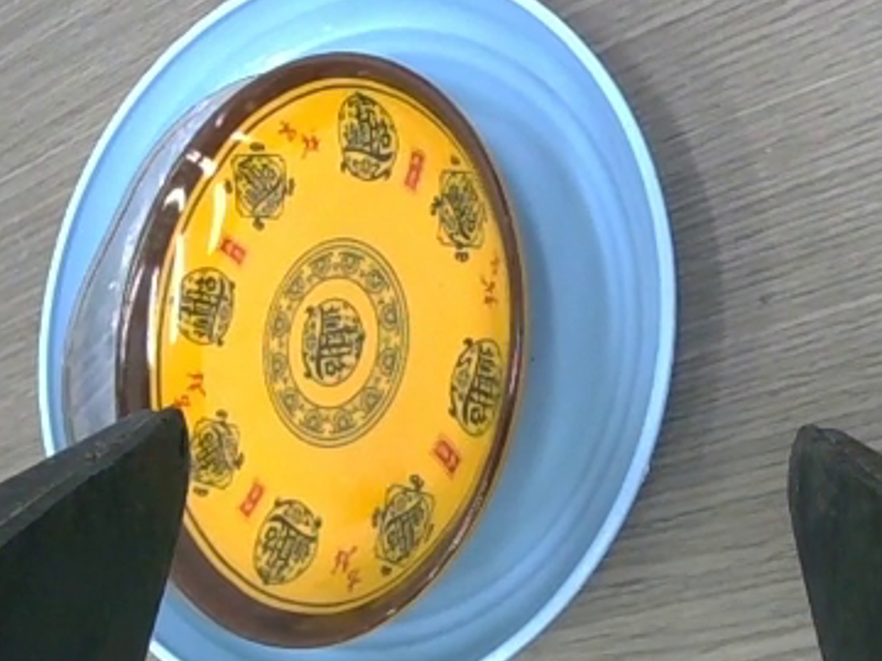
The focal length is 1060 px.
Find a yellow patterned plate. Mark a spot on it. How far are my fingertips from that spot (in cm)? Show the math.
Where the fingertips would meet: at (479, 449), depth: about 14.9 cm
Yellow patterned plate: at (324, 287), depth: about 28.4 cm
Forward = object depth - fingertip depth = 28.4 - 14.9 = 13.5 cm
Right of the fingertips: about -4.4 cm
Down from the fingertips: about -2.8 cm
Total distance = sqrt(forward^2 + right^2 + down^2) = sqrt(13.5^2 + (-4.4)^2 + (-2.8)^2) = 14.5 cm
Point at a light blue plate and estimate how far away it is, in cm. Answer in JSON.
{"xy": [420, 8], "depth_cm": 27.7}
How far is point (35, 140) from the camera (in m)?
0.375
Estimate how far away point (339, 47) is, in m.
0.292
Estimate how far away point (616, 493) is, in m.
0.229
